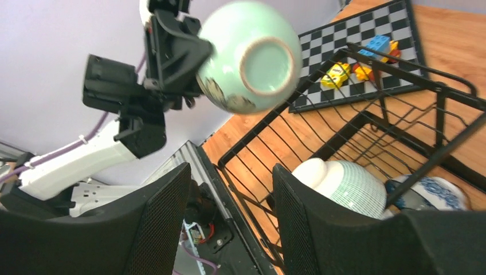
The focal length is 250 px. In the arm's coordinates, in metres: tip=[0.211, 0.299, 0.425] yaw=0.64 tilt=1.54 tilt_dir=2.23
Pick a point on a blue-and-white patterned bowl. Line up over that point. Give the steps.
Blue-and-white patterned bowl: at (442, 196)
Spot straight below the gripper: (359, 273)
Gap right in the picture ≈ 0.144 m
Gap up in the picture ≈ 0.063 m
Picture right, in the arm's axes = (cos(yaw), sin(yaw)) = (cos(0.64), sin(0.64)) = (0.802, 0.597)
Picture up, in the arm's axes = (-sin(yaw), cos(yaw)) = (-0.597, 0.802)
Move = gap right × picture right + gap up × picture up = 0.144 × (0.802, 0.597) + 0.063 × (-0.597, 0.802) = (0.078, 0.136) m
Goal = tip + move = (0.211, 0.299) + (0.078, 0.136) = (0.289, 0.435) m
Length of the move = √(0.078² + 0.136²) = 0.157 m
Lined up to begin with (within 0.02 m)? 0.157 ≥ 0.02, so no
